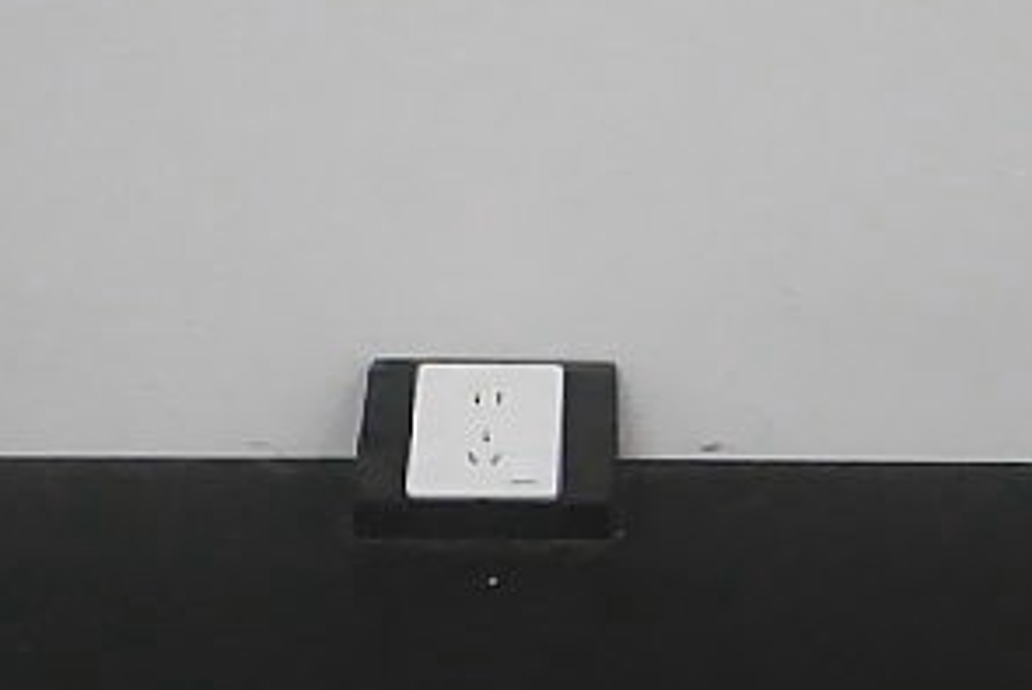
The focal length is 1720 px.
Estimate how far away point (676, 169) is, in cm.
97.8
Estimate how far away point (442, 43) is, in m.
0.94
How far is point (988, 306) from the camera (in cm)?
100.7
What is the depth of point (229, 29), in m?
0.94
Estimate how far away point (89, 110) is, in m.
0.96
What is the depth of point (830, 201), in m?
0.98
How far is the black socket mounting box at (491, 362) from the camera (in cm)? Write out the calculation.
True span ~ 14.5 cm
Endpoints: (369, 362), (613, 362)
Span in the image = 613 - 369 = 244 px
Distance = focal length * true span / span in the image = 1720 * 14.5 / 244 = 102.2 cm
